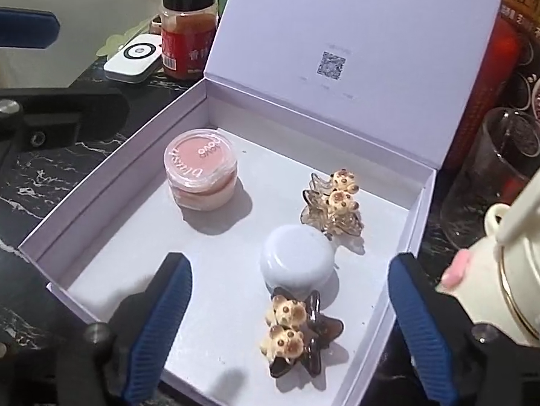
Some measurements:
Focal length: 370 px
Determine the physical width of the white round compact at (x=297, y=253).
approximately 0.049 m

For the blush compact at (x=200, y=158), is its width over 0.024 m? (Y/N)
Y

